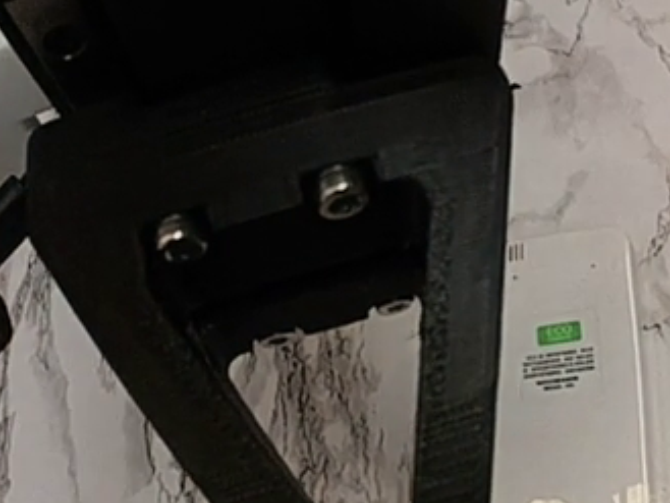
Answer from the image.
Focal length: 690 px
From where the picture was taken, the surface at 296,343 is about 11.6 inches away.
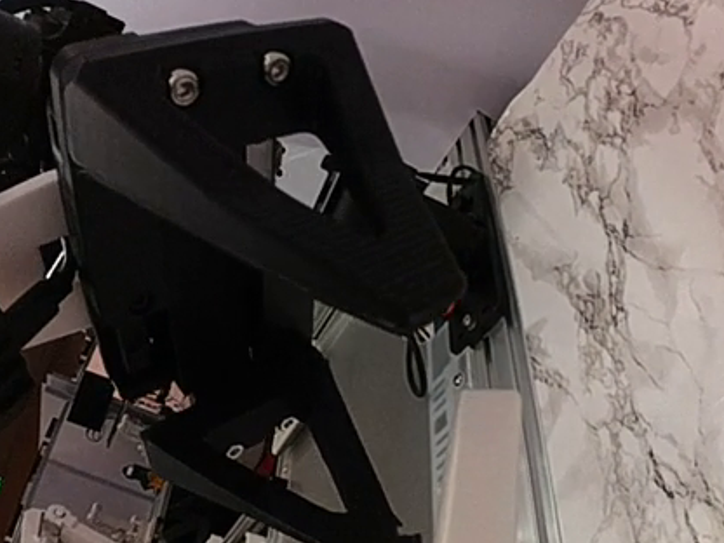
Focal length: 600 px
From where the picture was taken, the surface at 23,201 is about 5.2 inches away.
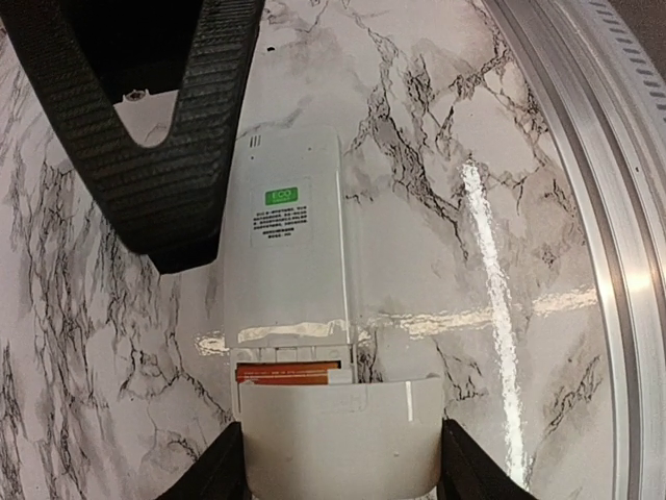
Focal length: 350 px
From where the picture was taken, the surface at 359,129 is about 6.9 inches away.
